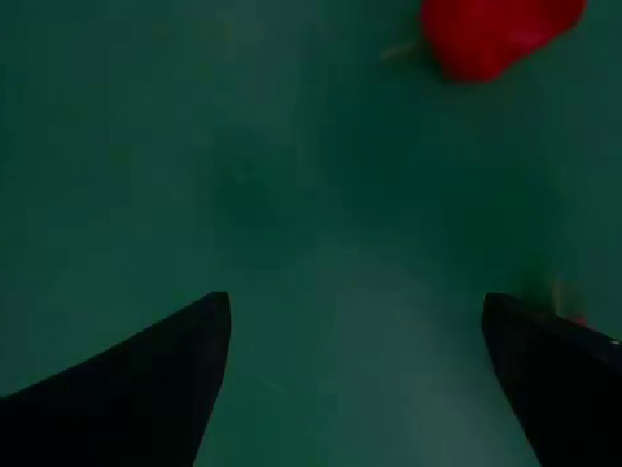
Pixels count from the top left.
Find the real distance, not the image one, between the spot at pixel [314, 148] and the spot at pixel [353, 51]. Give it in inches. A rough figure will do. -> 1 inch.
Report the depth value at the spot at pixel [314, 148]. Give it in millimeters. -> 120 millimeters.
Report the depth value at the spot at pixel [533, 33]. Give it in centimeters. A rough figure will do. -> 9 centimeters.
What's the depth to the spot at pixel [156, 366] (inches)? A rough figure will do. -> 3 inches.
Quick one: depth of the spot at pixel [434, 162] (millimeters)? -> 118 millimeters.
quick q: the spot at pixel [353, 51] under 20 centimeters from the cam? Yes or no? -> Yes.
